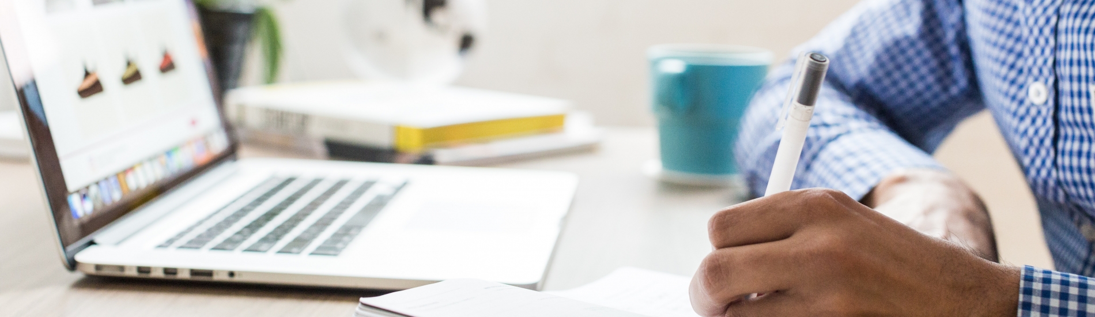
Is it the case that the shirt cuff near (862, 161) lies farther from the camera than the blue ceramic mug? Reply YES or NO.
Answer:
NO
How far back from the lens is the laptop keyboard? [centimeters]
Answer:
Approximately 53.8 cm.
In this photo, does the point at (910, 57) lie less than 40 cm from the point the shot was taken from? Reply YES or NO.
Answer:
NO
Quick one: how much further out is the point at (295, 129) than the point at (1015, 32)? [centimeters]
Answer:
The point at (295, 129) is farther by 17.3 cm.
